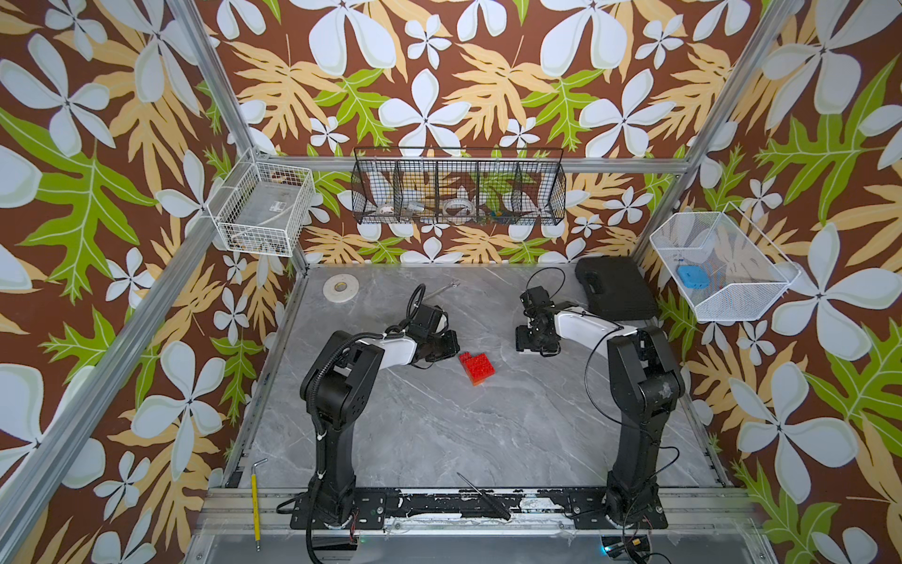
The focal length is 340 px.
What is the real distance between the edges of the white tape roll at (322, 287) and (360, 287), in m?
0.127
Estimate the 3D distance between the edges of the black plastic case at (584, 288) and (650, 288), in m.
0.215
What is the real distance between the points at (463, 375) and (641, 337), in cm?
49.5
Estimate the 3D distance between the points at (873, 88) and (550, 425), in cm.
84.2
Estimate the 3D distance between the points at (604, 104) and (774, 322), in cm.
61.0
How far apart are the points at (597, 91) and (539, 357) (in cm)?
69.5
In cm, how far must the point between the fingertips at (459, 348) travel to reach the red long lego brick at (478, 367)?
9.0
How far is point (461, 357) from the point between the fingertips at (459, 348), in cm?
3.2
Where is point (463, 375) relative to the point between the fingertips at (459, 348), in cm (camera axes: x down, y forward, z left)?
7.0, -4.5, -1.1
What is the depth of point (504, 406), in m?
0.910
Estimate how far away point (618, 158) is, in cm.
95.1
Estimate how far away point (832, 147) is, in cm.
60.3
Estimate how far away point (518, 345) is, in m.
0.918
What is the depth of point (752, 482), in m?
0.765
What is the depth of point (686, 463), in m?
0.829
